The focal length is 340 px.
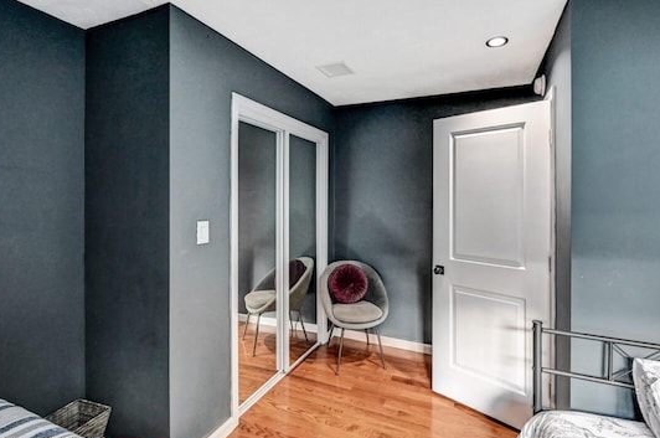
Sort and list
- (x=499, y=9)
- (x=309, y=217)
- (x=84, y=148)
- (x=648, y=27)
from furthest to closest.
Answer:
(x=309, y=217) → (x=84, y=148) → (x=499, y=9) → (x=648, y=27)

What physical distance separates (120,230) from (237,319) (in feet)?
2.77

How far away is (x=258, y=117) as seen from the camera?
2294 millimetres

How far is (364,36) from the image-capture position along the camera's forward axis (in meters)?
1.96

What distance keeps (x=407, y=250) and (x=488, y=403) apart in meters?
1.39

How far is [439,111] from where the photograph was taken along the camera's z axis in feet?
9.98

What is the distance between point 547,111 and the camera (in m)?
1.87

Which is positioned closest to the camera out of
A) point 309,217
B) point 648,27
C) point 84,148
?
point 648,27

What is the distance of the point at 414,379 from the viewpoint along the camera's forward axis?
2.75 meters

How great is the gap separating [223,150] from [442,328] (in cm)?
193

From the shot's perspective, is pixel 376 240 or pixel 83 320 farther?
pixel 376 240

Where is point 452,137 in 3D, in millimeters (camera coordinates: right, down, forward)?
(871, -584, 2330)

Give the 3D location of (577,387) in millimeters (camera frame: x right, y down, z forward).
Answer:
(1135, 768, 1530)

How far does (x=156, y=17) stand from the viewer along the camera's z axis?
1725mm

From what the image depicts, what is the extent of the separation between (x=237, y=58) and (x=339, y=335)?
2.71 m

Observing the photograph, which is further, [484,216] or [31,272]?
[484,216]

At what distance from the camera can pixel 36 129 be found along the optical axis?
5.92 feet

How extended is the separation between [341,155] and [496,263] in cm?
188

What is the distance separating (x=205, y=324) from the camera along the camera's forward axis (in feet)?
6.41

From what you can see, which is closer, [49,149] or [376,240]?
[49,149]

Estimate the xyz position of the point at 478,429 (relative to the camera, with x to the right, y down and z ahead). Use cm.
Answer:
(93, 130, 212)

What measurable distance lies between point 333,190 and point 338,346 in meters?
1.55

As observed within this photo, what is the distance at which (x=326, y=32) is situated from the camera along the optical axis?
1931mm
